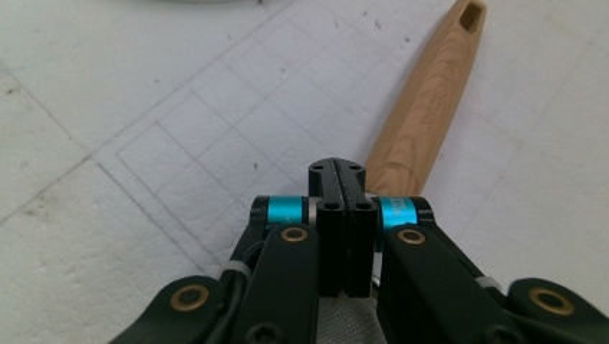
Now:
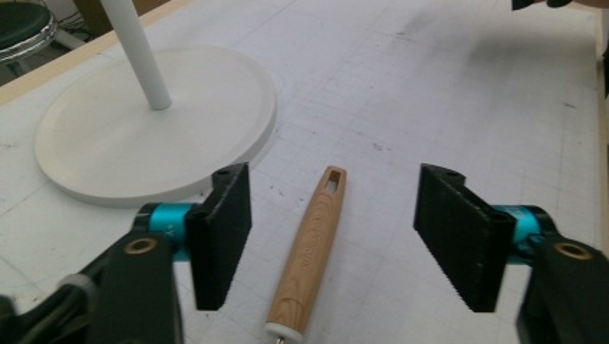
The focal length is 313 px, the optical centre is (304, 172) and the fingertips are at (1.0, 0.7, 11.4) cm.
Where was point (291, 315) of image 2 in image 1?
[401, 188]
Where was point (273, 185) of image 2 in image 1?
[368, 11]
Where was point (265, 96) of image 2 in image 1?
out of view
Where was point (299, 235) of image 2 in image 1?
[410, 83]
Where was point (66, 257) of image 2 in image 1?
[58, 46]
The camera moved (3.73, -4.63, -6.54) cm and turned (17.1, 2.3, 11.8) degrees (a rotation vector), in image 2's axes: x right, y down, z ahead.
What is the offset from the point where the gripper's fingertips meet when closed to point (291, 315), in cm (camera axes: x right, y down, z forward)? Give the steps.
Same point in image 1: (401, 188)
Lens distortion: small
With the camera's turn undone = (401, 188) rotated by (-17.1, -2.3, -11.8) degrees = (403, 264)
Shift in x = 403 - 291 = 112 px
Pixels from centre = 403 - 304 = 99 px
Depth = (focal length × move right - pixels from centre × move ahead) / shift = (313 × 3.73 - 99 × (-6.54)) / 112 = (1167.49 - (-647.46)) / 112 = 1814.95 / 112 = 16.2 cm
Right of the camera = (x - centre x) × depth / focal length = (291 - 304) × 16.2 / 313 = -0.7 cm
Down from the camera = (y - centre y) × depth / focal length = (315 - 172) × 16.2 / 313 = 7.4 cm
Offset = (right, down, depth) - fingertips = (-0.7, 7.4, 16.2) - (1.0, 0.7, 11.4) = (-1.7, 6.7, 4.8) cm
Between the fingers? no
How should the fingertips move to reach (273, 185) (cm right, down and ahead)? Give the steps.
Same point in image 1: (368, 11)
Lens distortion: small
With the camera's turn undone = (368, 11) rotated by (-17.1, -2.3, -11.8) degrees = (328, 109)
Shift in y = 109 - 185 = -76 px
Pixels from centre = 109 - 172 = -63 px
Depth = (focal length × move down - pixels from centre × move ahead) / shift = (313 × (-4.63) - (-63) × (-6.54)) / (-76) = (-1449.19 - 412.02) / (-76) = -1861.21 / (-76) = 24.5 cm
Right of the camera = (x - centre x) × depth / focal length = (273 - 304) × 24.5 / 313 = -2.4 cm
Down from the camera = (y - centre y) × depth / focal length = (185 - 172) × 24.5 / 313 = 1.0 cm
Offset = (right, down, depth) - fingertips = (-2.4, 1.0, 24.5) - (1.0, 0.7, 11.4) = (-3.4, 0.3, 13.1) cm
Between the fingers? no
